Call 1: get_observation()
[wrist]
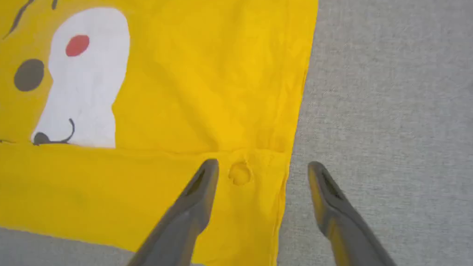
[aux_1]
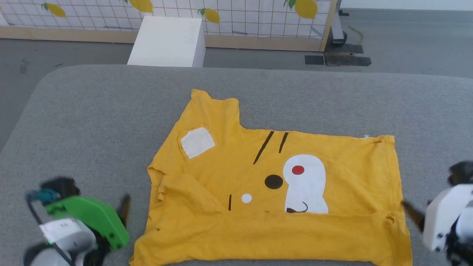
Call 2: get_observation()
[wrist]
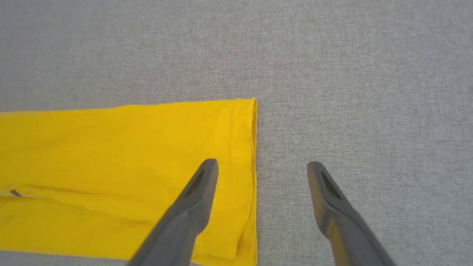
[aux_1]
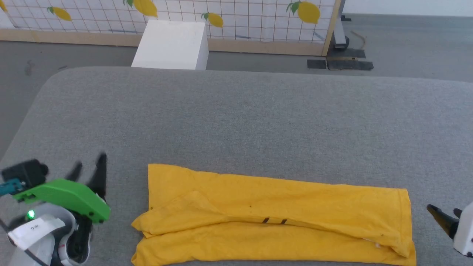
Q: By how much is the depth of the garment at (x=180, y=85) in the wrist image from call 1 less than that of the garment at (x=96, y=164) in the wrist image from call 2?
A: 32 mm
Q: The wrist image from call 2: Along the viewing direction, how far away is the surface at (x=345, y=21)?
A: 186 mm
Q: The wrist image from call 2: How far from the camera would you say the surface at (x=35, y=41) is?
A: 271 mm
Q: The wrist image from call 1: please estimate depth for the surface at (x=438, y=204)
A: 139 mm
